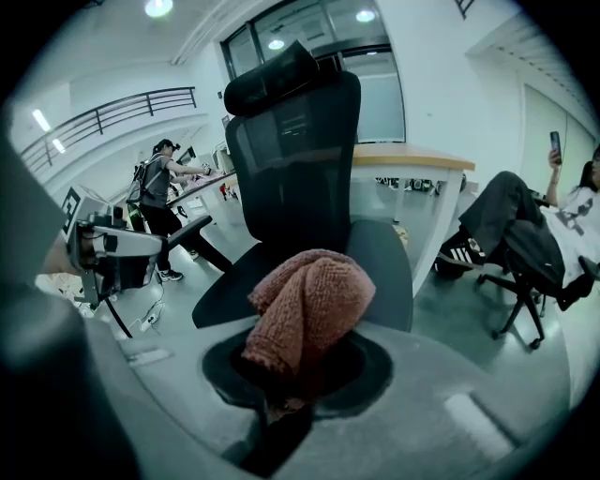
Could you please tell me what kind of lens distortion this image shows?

The image has a strong fisheye look, with curved lines and dark, rounded corners.

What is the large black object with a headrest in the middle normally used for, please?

Sitting on.

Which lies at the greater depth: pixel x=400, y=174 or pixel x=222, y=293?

pixel x=222, y=293

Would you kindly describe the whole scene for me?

This is a bright indoor space with white walls, seen through a wide-angle camera. A reddish-brown cloth is in the foreground, with a black office chair and a wood-topped table behind it. One person stands on the left wearing a backpack, and another sits on the right holding up a phone.

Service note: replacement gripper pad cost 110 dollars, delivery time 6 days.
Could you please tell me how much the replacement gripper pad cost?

The replacement gripper pad cost 110 dollars.

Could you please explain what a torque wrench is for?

A torque wrench is used to tighten a bolt or nut to a specific torque.

